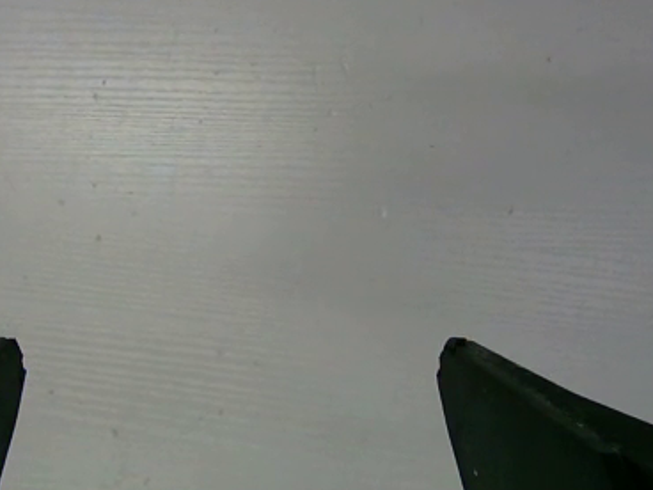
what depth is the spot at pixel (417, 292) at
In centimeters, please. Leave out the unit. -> 30.7
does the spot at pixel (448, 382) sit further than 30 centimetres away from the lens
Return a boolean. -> false
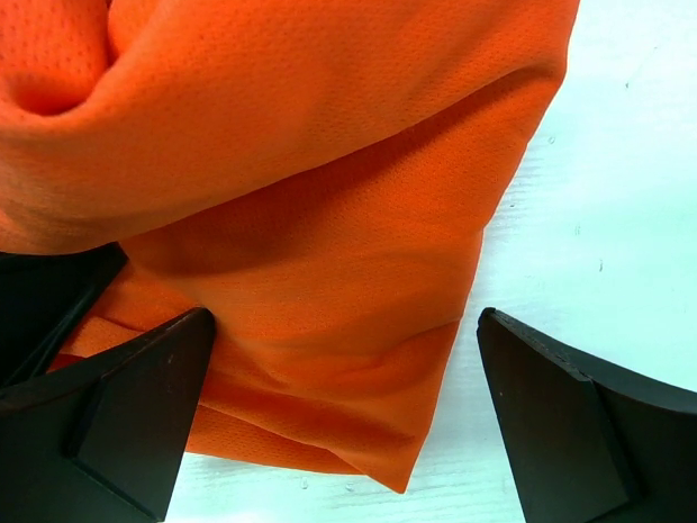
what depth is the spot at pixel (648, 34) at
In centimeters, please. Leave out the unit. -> 16.2
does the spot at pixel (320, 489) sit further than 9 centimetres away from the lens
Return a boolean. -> true
